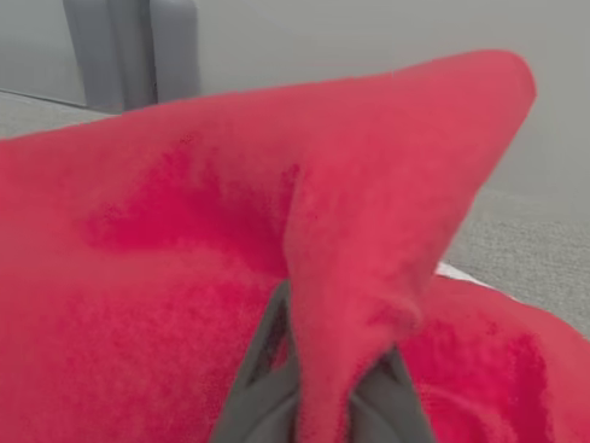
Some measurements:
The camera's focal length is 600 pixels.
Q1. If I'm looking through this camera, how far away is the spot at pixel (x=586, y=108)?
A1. 49.4 centimetres

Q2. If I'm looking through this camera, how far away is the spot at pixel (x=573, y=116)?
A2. 50.3 centimetres

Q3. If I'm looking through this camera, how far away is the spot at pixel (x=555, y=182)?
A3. 56.8 centimetres

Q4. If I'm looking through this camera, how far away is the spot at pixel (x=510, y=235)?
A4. 26.8 centimetres

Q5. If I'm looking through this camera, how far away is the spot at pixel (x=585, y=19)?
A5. 43.0 centimetres

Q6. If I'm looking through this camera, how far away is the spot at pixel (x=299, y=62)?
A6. 51.7 centimetres

